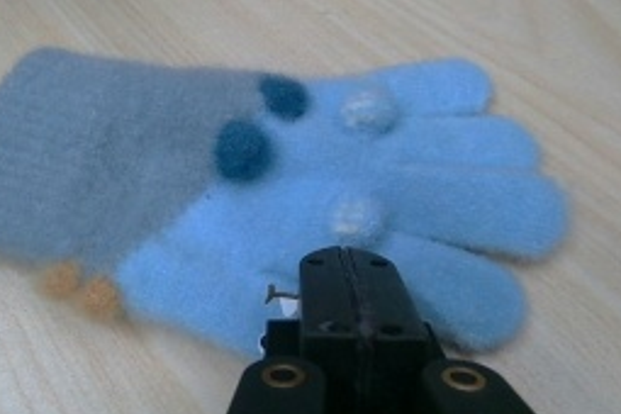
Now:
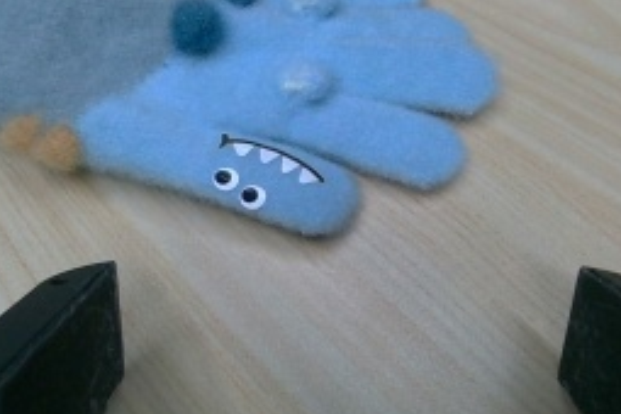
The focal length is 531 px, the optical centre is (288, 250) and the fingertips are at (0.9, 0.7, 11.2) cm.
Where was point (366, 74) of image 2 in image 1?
[425, 209]
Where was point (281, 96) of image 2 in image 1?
[332, 239]
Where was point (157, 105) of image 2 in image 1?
[199, 248]
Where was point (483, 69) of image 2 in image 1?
[553, 208]
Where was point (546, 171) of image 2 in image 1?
[614, 328]
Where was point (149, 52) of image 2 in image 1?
[191, 178]
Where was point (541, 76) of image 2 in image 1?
[616, 203]
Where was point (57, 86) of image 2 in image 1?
[96, 226]
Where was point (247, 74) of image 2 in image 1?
[295, 203]
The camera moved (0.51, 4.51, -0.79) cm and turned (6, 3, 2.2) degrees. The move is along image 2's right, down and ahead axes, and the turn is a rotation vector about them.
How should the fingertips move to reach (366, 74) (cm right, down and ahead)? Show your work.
Match in image 1: (425, 209)
Lens distortion: small
Corrected for the turn = (425, 209) rotated by (-6, -3, -2.2) degrees = (395, 260)
Shift in y = 260 - 74 = 186 px
Pixels from centre = 260 - 250 = 10 px
Depth = (focal length * move down - pixels from centre * move ahead) / shift = (531 * 4.51 - 10 * (-0.79)) / 186 = (2394.81 - (-7.9)) / 186 = 2402.71 / 186 = 12.9 cm
Right of the camera = (x - centre x) * depth / focal length = (366 - 288) * 12.9 / 531 = 1.9 cm
Down from the camera = (y - centre y) * depth / focal length = (74 - 250) * 12.9 / 531 = -4.3 cm
Offset = (right, down, depth) - fingertips = (1.9, -4.3, 12.9) - (0.9, 0.7, 11.2) = (1.0, -5.0, 1.7) cm
Is that point where the fingertips would close? no
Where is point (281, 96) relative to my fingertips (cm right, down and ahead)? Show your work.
Match in image 1: (332, 239)
Lens distortion: small
Corrected for the turn = (332, 239) rotated by (-6, -3, -2.2) degrees = (305, 294)
Shift in y = 294 - 96 = 198 px
Pixels from centre = 294 - 250 = 44 px
Depth = (focal length * move down - pixels from centre * move ahead) / shift = (531 * 4.51 - 44 * (-0.79)) / 198 = (2394.81 - (-34.76)) / 198 = 2429.57 / 198 = 12.3 cm
Right of the camera = (x - centre x) * depth / focal length = (281 - 288) * 12.3 / 531 = -0.2 cm
Down from the camera = (y - centre y) * depth / focal length = (96 - 250) * 12.3 / 531 = -3.6 cm
Offset = (right, down, depth) - fingertips = (-0.2, -3.6, 12.3) - (0.9, 0.7, 11.2) = (-1.1, -4.3, 1.1) cm
Is that point where the fingertips would close? no
